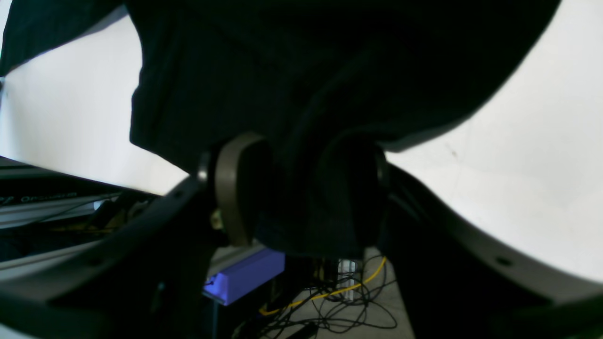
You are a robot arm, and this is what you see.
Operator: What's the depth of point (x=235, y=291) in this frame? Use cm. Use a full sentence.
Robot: Along the camera's viewing axis, point (x=235, y=291) is 31.8 centimetres out.
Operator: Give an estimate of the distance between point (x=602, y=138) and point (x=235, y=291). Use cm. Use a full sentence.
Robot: Taking depth into account, point (x=602, y=138) and point (x=235, y=291) are 33.8 centimetres apart.
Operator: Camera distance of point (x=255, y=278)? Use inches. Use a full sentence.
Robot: The depth of point (x=255, y=278) is 13.4 inches.
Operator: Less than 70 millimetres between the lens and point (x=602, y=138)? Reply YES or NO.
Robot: NO.
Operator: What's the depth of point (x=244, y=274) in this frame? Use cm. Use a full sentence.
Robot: The distance between the lens and point (x=244, y=274) is 32.4 centimetres.
